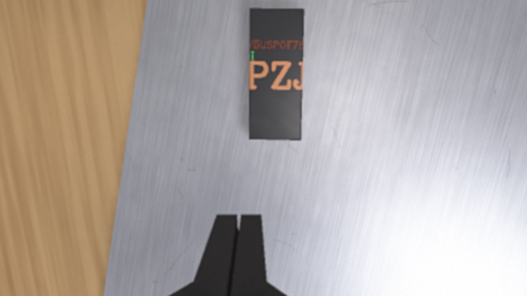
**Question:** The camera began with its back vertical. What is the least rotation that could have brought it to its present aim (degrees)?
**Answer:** 82

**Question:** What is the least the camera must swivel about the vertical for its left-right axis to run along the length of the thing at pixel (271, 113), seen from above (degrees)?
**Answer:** 89

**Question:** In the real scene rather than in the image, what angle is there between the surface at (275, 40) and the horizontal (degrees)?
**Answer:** 0

